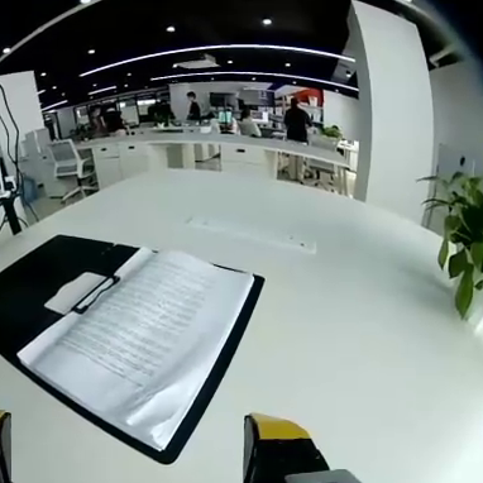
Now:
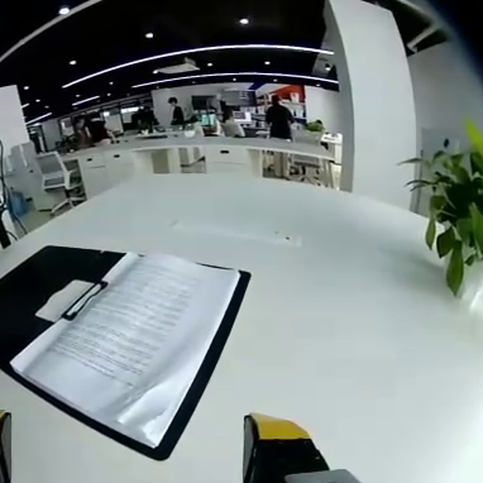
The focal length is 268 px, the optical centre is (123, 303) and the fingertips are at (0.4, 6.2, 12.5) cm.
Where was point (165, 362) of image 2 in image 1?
[177, 364]
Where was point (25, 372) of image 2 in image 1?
[33, 365]
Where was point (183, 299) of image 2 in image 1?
[197, 299]
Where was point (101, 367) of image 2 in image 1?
[111, 365]
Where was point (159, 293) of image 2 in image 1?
[173, 293]
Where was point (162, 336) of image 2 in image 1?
[174, 337]
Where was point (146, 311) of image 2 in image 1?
[158, 310]
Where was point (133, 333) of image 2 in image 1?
[145, 331]
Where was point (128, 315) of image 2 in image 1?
[140, 313]
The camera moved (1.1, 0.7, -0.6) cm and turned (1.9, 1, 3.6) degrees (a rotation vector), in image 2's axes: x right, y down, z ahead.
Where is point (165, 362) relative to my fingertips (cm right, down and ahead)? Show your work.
In image 1: (177, 364)
Lens distortion: small
With the camera's turn undone = (177, 364) rotated by (-1.9, -1, -3.6) degrees = (177, 370)
Shift in x = 177 - 165 = 12 px
Pixels from centre = 177 - 123 = 54 px
Depth = (focal length * move right - pixels from centre * move ahead) / shift = (268 * 1.1 - 54 * (-0.6)) / 12 = (294.8 - (-32.4)) / 12 = 327.2 / 12 = 27.3 cm
Right of the camera ≈ 4.4 cm
Down from the camera ≈ 6.2 cm
From the fingertips = (right, down, depth) - fingertips = (4.4, 6.2, 27.3) - (0.4, 6.2, 12.5) = (4.0, 0.0, 14.8) cm
Between the fingers? no
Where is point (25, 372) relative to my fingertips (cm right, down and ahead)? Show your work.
In image 1: (33, 365)
Lens distortion: small
With the camera's turn undone = (33, 365) rotated by (-1.9, -1, -3.6) degrees = (31, 381)
Shift in y = 381 - 372 = 9 px, too small to triangulate
Depth ≈ 30.7 cm
Right of the camera ≈ -12.1 cm
Down from the camera ≈ 8.5 cm
From the fingertips = (right, down, depth) - fingertips = (-12.1, 8.5, 30.7) - (0.4, 6.2, 12.5) = (-12.5, 2.3, 18.2) cm
Between the fingers? no
